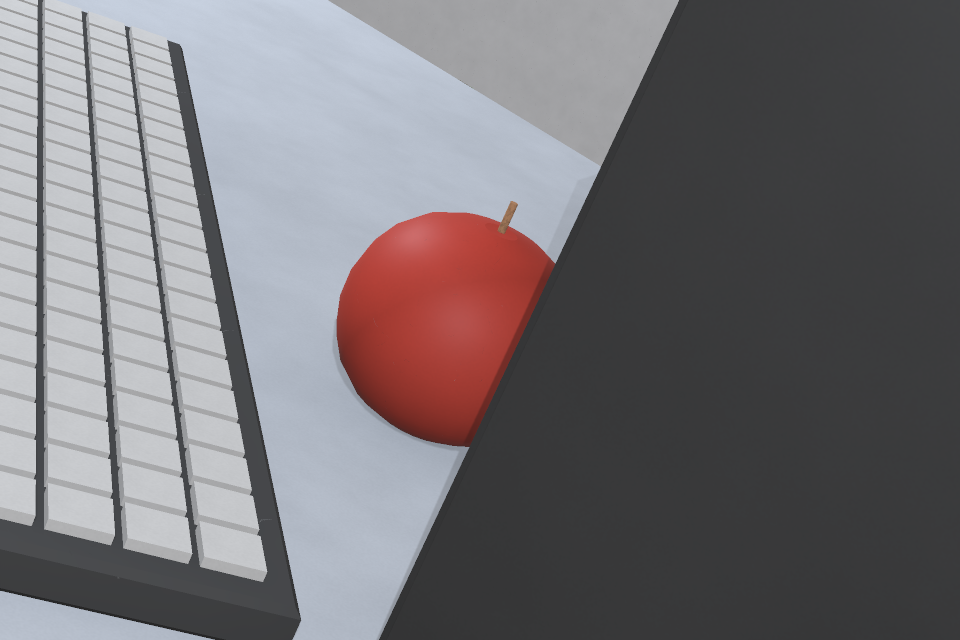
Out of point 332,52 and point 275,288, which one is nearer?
point 275,288

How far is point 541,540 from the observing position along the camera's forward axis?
1.355 feet

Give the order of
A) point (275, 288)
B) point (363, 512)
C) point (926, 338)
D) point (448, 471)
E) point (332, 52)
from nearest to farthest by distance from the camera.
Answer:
point (926, 338) < point (363, 512) < point (448, 471) < point (275, 288) < point (332, 52)

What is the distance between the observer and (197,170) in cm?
69.4

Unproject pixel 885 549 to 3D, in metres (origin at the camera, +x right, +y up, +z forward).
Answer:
(0.082, -0.046, 0.383)

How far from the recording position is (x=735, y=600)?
0.398 m

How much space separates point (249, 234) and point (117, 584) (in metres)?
0.278

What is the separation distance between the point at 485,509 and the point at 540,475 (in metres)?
0.016

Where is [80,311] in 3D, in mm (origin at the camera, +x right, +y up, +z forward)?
(-114, 2, 541)

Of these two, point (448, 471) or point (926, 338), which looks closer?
point (926, 338)

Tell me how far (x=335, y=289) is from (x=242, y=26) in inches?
12.09

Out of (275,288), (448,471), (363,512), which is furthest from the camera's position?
(275,288)

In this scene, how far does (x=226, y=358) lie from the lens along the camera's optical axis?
56.0cm

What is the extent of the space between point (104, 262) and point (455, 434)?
12.1 cm

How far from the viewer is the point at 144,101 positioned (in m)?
0.733

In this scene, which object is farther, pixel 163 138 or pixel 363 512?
pixel 163 138

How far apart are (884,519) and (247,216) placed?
1.252 feet

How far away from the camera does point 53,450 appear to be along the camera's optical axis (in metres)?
0.465

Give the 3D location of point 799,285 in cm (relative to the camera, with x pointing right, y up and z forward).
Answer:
(6.4, 0.7, 38.0)

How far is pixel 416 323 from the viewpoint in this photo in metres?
0.562

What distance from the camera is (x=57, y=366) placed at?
0.505m

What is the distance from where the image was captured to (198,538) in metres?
0.460

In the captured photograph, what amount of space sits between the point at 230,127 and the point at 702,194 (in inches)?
17.56
